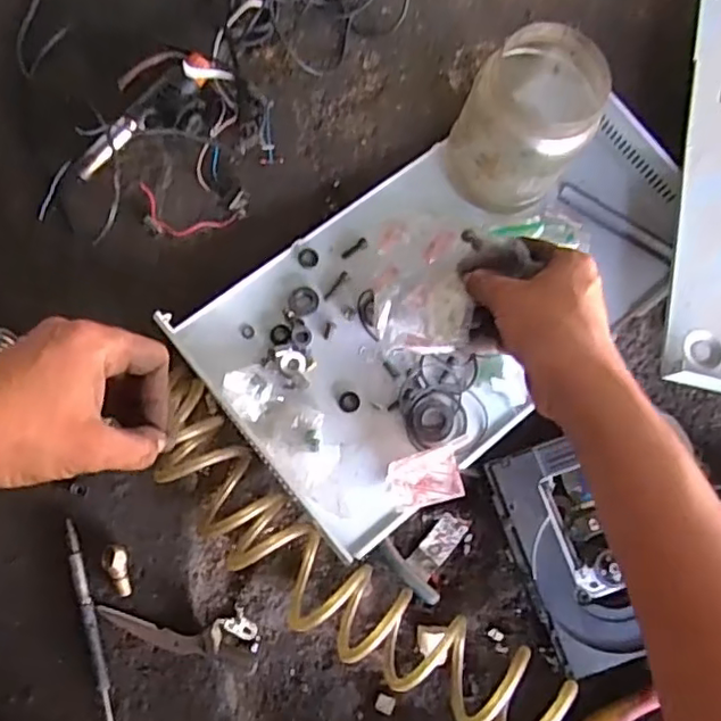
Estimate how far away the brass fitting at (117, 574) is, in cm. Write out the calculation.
Endpoints: (115, 544), (122, 598)
True size ≈ 4.4 cm
Size in pixels = √((122 - 115)² + (598 - 544)²) = 54 px
Focal length ≈ 660 px
Distance = focal length × true size / size in pixels = 660 × 4.4 / 54 = 53.8 cm
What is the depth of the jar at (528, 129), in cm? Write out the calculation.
Endpoints: (585, 36), (464, 198)
True size ≈ 16.9 cm
Size in pixels = √((585 - 464)² + (198 - 36)²) = 202 px
Distance = focal length × true size / size in pixels = 660 × 16.9 / 202 = 55.2 cm
